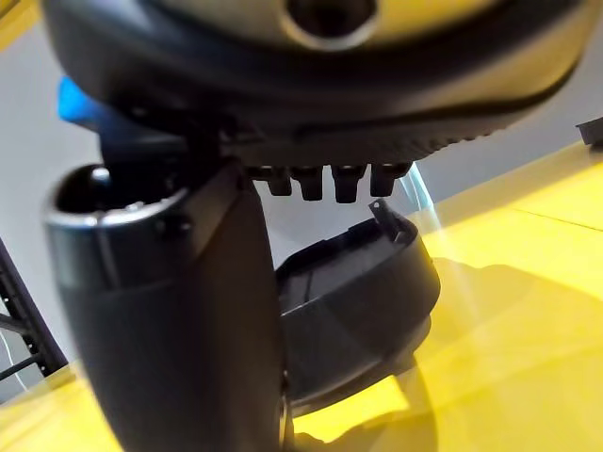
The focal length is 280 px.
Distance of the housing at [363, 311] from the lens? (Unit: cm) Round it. Approximately 12 centimetres.
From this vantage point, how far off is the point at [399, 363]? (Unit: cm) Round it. Approximately 14 centimetres.
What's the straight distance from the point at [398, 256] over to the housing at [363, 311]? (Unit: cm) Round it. Approximately 3 centimetres.
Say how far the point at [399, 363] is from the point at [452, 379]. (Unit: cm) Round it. Approximately 2 centimetres.
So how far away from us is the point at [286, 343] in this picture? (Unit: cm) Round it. Approximately 12 centimetres.
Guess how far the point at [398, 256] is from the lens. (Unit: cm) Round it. Approximately 13 centimetres.
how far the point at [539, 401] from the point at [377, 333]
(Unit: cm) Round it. Approximately 6 centimetres.
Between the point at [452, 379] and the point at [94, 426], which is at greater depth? The point at [94, 426].
